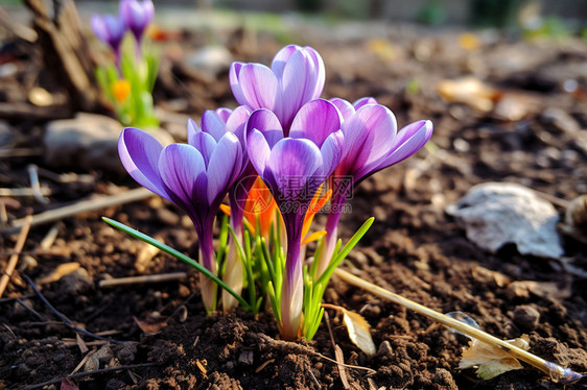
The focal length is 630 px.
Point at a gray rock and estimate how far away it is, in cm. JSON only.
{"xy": [88, 143], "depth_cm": 50.4}
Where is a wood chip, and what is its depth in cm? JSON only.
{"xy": [59, 272], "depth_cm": 37.6}
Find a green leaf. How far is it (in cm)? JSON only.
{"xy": [175, 256], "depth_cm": 28.9}
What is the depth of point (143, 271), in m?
0.381
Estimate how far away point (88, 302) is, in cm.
35.8
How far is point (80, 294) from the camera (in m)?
0.362
